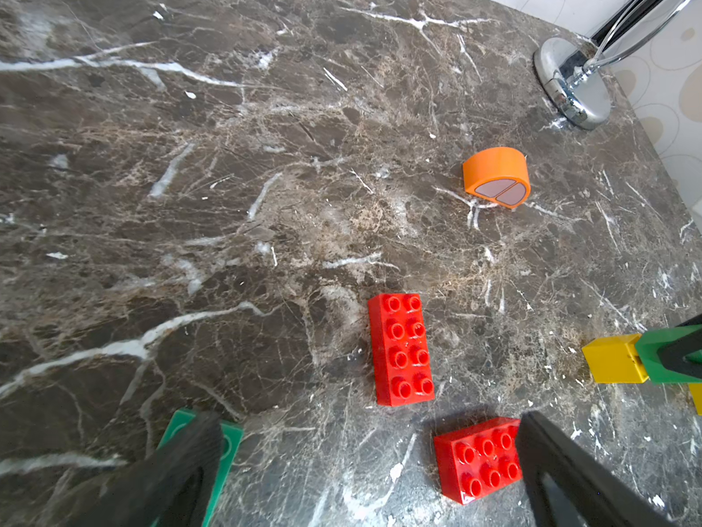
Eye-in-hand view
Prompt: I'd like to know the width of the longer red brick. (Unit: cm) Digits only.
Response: 3.6

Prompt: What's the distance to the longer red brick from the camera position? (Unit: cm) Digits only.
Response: 18.9

